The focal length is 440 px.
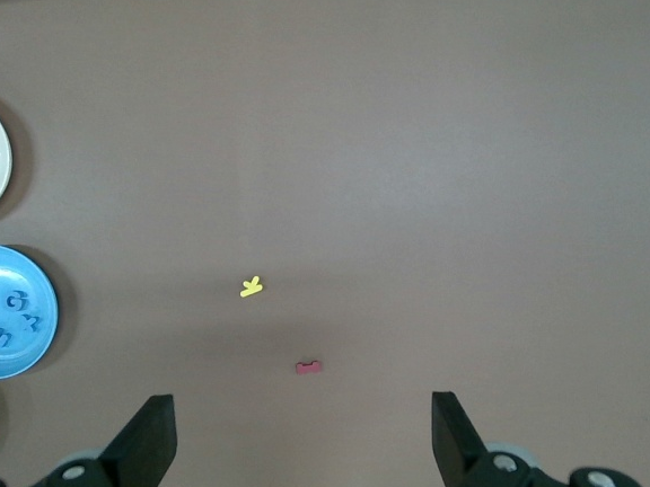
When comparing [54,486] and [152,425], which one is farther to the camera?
[152,425]

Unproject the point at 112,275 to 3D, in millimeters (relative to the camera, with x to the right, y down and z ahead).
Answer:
(-316, 48, 652)

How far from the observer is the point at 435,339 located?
0.639 meters

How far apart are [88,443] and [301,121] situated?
58.5 cm

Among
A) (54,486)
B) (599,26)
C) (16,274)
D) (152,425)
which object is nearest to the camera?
(54,486)

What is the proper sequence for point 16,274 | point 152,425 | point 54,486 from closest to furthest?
point 54,486 → point 152,425 → point 16,274

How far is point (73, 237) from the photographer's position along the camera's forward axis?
65.1 centimetres

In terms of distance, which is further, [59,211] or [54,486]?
[59,211]

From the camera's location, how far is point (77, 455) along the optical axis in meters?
0.671

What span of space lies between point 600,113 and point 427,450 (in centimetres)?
55.3

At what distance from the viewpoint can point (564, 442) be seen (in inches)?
25.20

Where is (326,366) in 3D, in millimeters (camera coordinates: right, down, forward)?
(3, 183, 648)

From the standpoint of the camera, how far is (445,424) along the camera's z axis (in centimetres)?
12.8

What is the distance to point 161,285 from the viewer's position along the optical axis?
65.0 cm

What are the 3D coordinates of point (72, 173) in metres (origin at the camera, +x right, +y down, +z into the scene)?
(-0.372, -0.104, 0.645)

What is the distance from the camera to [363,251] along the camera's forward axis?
635 millimetres

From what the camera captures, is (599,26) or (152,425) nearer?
(152,425)

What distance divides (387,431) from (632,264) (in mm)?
433

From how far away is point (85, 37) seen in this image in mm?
632

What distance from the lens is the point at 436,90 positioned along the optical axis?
2.025 ft

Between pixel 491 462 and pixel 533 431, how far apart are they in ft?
2.112

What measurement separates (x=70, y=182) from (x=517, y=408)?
0.742 meters

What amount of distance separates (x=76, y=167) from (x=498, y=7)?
2.136 feet
